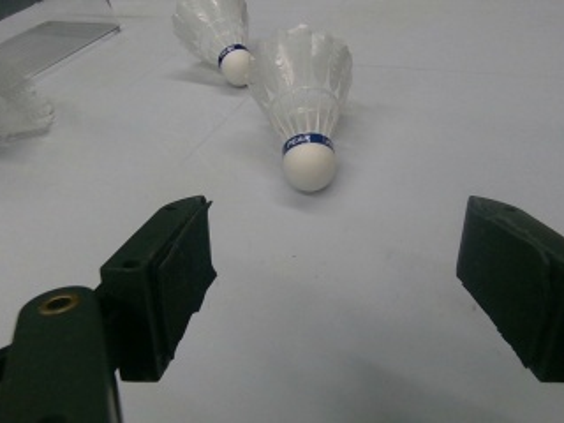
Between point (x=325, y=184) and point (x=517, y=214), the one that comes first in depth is point (x=517, y=214).
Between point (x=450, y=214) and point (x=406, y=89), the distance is 0.114 metres.
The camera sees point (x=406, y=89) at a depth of 0.247 metres.
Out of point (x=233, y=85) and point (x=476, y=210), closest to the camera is point (x=476, y=210).
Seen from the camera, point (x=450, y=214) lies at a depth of 0.168 metres.
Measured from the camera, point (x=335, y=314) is 0.145 metres away.
